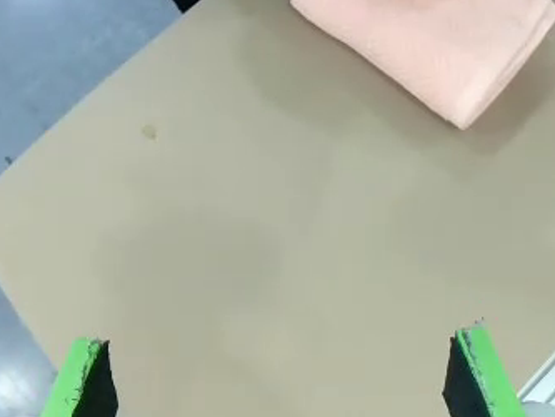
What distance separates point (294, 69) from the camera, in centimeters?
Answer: Looks like 69.8 centimeters.
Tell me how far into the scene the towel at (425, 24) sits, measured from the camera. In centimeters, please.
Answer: 63.5 centimeters.
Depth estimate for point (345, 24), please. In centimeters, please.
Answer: About 65.9 centimeters.
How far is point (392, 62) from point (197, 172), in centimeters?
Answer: Straight line: 24.9 centimeters.
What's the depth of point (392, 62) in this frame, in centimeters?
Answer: The depth is 64.0 centimeters.
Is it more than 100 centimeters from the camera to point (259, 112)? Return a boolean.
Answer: false
